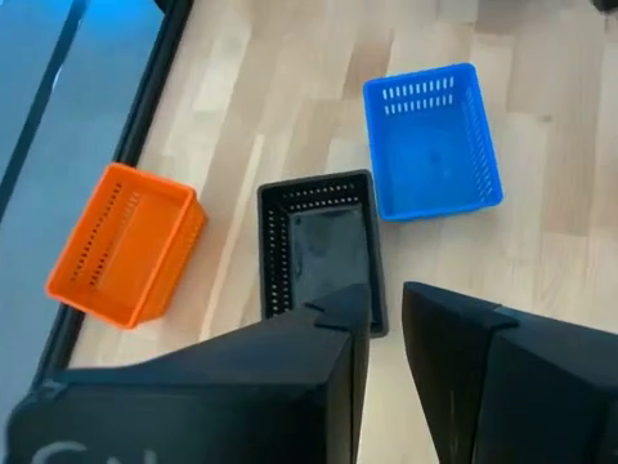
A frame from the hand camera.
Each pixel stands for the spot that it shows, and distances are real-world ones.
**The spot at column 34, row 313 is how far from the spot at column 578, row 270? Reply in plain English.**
Taking depth into account, the spot at column 578, row 270 and the spot at column 34, row 313 are 67.6 in apart.

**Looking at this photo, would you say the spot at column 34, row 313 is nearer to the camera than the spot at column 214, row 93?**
nope

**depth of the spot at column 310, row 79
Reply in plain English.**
The range from the camera to the spot at column 310, row 79 is 20.5 in.

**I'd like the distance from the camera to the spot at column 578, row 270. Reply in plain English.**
The depth of the spot at column 578, row 270 is 15.1 in.

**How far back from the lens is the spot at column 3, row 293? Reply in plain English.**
The distance between the lens and the spot at column 3, row 293 is 63.4 in.

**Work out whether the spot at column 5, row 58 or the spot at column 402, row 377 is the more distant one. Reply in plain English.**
Of the spot at column 5, row 58 and the spot at column 402, row 377, the one farther from the camera is the spot at column 5, row 58.

